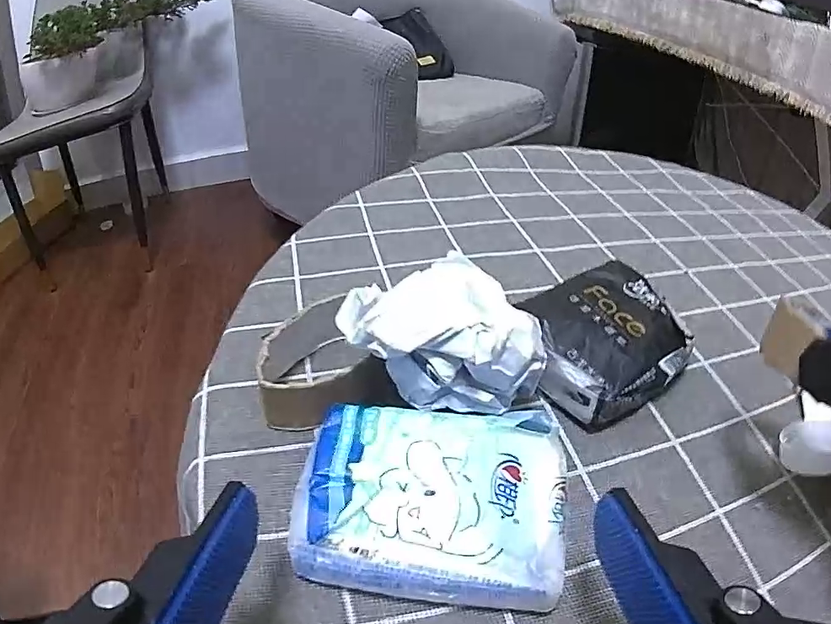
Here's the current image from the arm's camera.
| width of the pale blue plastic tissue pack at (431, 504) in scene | 7 cm |
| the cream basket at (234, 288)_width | not in this picture |
